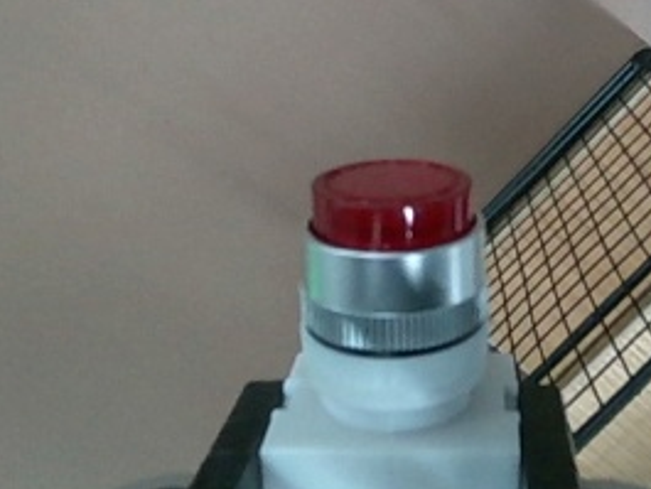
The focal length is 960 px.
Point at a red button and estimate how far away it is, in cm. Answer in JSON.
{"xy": [394, 205], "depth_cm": 13.1}
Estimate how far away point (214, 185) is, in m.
0.461
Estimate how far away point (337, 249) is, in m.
0.131
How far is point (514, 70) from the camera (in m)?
0.452
